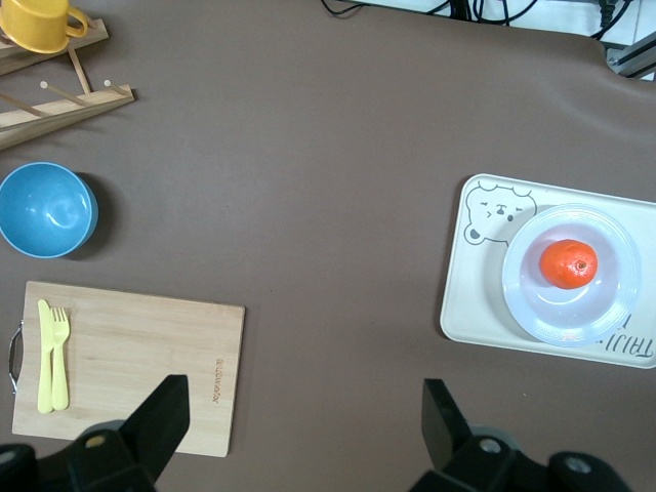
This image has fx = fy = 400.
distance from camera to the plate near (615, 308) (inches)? 25.2
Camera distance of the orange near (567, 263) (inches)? 22.9
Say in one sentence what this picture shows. Your two black gripper fingers reach over a grey-brown tabletop holding a wooden board with yellow cutlery, a blue bowl, a wooden rack with a yellow mug, and a white tray with an orange fruit on a plate.
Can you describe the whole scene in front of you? You are looking down at a grey-brown surface, with black gripper parts at the bottom edge. On the left are a wooden rack with a yellow mug, a blue bowl, and a wooden board with a yellow knife and fork on it. On the right, a white tray with a bear drawing holds a pale plate with a round orange fruit, and some dark cables show at the top.
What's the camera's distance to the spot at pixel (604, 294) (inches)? 25.2
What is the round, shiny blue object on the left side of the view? A blue bowl
